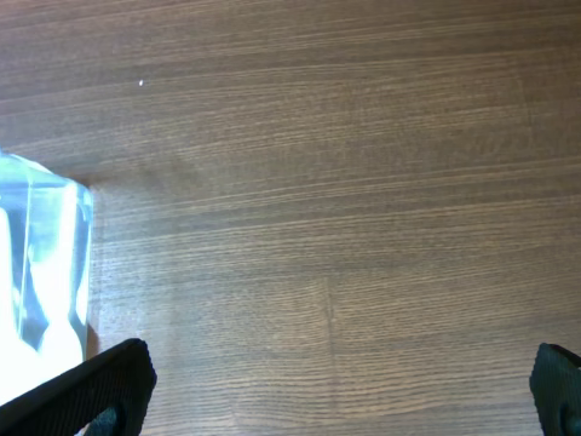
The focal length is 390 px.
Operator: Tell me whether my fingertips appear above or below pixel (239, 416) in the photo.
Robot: above
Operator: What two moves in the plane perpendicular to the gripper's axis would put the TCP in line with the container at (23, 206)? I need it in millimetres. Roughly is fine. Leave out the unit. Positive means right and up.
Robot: [-254, -50]
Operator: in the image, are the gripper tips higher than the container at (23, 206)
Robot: no
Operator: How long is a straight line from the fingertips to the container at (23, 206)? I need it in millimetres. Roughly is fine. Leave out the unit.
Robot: 333
